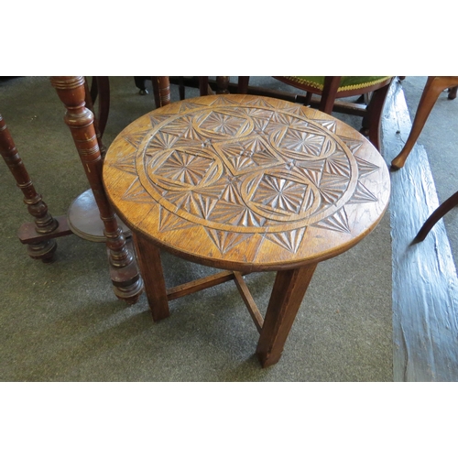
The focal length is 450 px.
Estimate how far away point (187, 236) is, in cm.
82.9
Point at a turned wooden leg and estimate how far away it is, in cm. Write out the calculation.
Position in the image: (93, 175)
Endpoints: (66, 76), (134, 301)
Size in pixels = √((134 − 66)² + (301 − 76)²) = 235 px
True size ≈ 52.0 cm
Depth = focal length × true size ÷ size in pixels = 450 × 52.0 ÷ 235 = 99.6 cm
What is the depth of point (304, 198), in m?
0.897
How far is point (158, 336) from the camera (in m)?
1.278
